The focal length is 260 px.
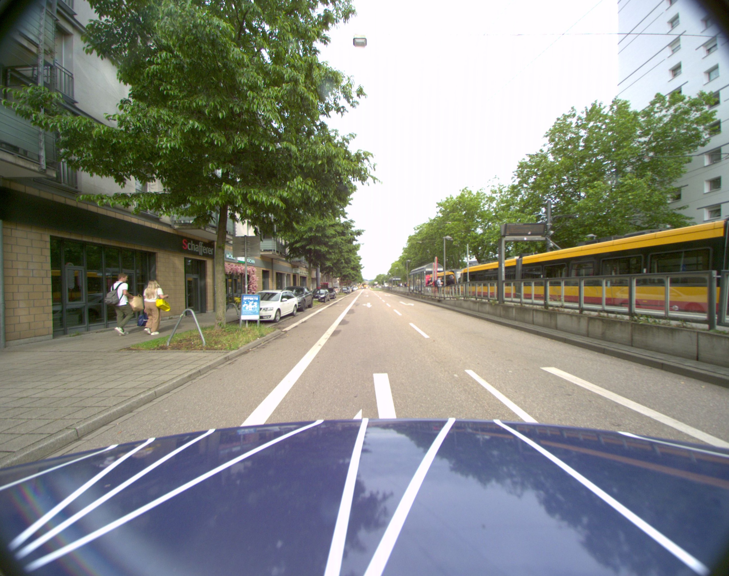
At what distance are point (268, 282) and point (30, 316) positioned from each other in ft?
56.1

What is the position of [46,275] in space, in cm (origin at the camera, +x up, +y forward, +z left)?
(43, 717, 894)

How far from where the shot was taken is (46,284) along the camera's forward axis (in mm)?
7174

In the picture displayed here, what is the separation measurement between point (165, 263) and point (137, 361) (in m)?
7.34

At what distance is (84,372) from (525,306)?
11.5m

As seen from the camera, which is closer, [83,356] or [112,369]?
[112,369]

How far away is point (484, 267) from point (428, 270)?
5.33 m

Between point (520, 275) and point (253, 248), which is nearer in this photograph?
point (253, 248)

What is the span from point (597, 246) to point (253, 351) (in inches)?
620

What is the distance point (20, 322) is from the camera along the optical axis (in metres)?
6.64

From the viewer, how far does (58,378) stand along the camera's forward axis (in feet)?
15.5

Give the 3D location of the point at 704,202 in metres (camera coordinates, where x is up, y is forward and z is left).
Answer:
(8.91, 26.01, -34.44)

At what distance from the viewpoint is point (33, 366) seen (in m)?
5.37

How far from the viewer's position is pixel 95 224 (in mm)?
8300

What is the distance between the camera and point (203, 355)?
242 inches

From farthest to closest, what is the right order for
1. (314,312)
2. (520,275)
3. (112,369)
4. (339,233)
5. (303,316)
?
(339,233) → (520,275) → (314,312) → (303,316) → (112,369)

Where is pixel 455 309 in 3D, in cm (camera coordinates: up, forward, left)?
(-106, 1442, -503)

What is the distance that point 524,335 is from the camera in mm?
7775

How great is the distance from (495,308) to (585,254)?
6.97 meters

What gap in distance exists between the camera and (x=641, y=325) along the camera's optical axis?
4973mm

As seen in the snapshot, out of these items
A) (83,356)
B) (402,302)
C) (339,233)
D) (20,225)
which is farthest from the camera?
(402,302)

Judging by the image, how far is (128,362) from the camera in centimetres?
567

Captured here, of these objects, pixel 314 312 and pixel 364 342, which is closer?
pixel 364 342
